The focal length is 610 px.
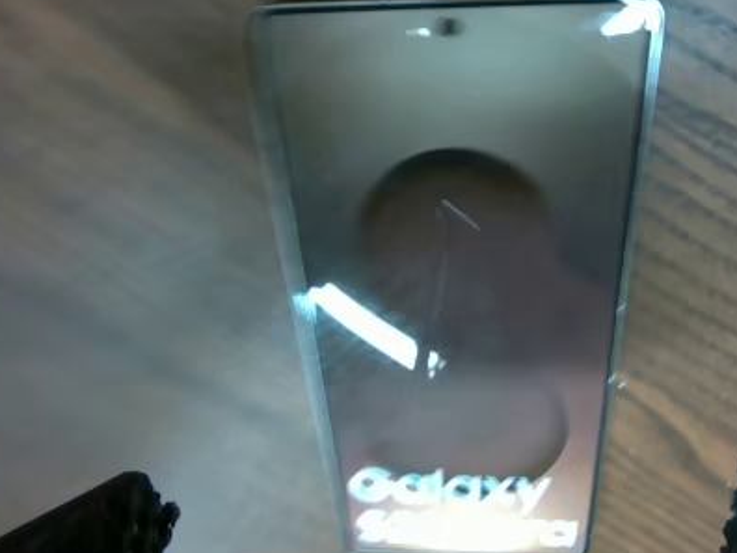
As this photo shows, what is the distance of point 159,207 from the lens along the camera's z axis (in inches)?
6.10

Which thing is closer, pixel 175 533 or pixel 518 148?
pixel 518 148

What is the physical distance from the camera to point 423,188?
0.442 feet

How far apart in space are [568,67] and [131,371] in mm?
143

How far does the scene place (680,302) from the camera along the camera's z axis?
0.478 ft

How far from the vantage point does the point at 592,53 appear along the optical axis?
115 mm

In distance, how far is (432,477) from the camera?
0.587ft

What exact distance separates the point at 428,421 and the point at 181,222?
0.08m

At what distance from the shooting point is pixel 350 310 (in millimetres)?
155

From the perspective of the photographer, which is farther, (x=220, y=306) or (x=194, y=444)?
(x=194, y=444)

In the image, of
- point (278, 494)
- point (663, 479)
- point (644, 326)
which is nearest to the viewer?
point (644, 326)

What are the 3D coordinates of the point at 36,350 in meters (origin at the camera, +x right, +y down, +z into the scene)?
(-0.093, 0.021, 0.184)

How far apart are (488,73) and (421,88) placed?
0.046 ft

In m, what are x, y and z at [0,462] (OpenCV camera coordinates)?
(-0.117, 0.060, 0.210)

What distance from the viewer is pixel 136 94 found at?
142 mm

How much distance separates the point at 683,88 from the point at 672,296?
0.171 feet

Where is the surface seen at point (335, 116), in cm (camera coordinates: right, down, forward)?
(-0.6, -3.4, 13.1)

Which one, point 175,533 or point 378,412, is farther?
point 175,533

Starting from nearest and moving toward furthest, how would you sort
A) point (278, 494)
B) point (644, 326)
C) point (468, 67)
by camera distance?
point (468, 67) → point (644, 326) → point (278, 494)

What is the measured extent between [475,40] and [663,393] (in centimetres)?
10.9

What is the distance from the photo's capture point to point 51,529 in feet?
0.26

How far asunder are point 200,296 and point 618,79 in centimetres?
11.5

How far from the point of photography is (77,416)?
0.638 feet
